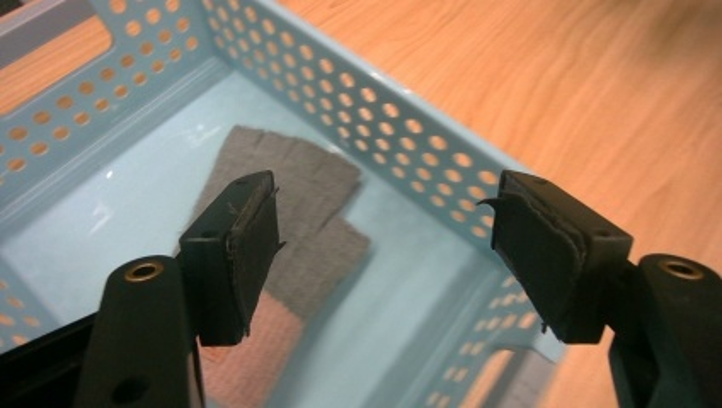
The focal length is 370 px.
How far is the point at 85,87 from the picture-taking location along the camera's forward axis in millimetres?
231

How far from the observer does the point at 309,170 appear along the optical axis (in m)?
0.23

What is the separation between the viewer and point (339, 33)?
1.017 feet

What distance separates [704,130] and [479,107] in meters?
0.17

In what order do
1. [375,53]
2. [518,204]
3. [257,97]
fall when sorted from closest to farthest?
[518,204]
[257,97]
[375,53]

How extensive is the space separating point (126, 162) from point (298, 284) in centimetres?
15.6

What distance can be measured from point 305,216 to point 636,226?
8.70 inches

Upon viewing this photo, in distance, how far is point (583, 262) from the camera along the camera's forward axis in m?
0.07

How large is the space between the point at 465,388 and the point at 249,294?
118 millimetres

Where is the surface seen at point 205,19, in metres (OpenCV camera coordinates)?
(-0.112, -0.133, 0.263)

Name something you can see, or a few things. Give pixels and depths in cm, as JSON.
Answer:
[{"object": "grey cloth", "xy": [293, 209], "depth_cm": 21.9}]

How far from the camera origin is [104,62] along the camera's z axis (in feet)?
0.76

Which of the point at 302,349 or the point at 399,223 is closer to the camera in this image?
the point at 302,349

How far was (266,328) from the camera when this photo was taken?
177 mm

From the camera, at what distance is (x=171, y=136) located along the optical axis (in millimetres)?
263

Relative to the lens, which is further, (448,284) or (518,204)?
(448,284)

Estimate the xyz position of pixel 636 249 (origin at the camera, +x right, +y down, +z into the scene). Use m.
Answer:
(0.181, 0.030, 0.242)

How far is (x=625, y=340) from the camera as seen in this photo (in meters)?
0.07
